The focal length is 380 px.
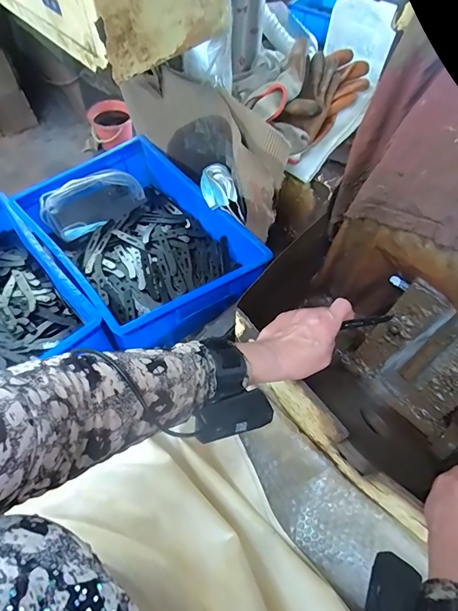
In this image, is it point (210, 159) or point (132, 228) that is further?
point (132, 228)

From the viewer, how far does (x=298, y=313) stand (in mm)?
448

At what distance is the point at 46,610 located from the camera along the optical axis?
172 mm

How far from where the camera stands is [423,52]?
17.39 inches

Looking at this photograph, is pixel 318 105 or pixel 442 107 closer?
pixel 442 107

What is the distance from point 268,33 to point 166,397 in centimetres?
84.4

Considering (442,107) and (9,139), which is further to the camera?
(9,139)

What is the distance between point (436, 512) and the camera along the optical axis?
35.2 centimetres

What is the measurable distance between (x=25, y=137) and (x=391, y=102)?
84.24 inches

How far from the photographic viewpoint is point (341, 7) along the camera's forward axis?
0.64 metres

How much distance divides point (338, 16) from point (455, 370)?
609 millimetres

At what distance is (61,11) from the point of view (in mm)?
437

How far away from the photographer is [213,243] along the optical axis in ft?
2.48

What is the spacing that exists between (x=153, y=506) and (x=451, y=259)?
0.49m

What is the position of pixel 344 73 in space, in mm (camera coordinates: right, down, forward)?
(186, -374, 606)

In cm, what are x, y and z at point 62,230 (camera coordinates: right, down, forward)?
(-33.4, -15.1, 75.3)

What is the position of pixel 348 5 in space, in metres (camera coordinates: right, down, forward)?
(0.198, -0.498, 0.625)

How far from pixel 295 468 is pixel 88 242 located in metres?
0.58

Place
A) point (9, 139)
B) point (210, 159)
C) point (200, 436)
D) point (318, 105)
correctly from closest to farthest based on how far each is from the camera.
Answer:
point (200, 436), point (318, 105), point (210, 159), point (9, 139)

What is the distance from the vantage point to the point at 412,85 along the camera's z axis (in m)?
0.46

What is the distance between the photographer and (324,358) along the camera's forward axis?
0.42 m

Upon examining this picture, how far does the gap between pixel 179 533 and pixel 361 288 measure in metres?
0.46

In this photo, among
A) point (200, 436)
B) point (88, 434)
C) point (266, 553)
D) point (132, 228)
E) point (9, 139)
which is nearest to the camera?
point (88, 434)
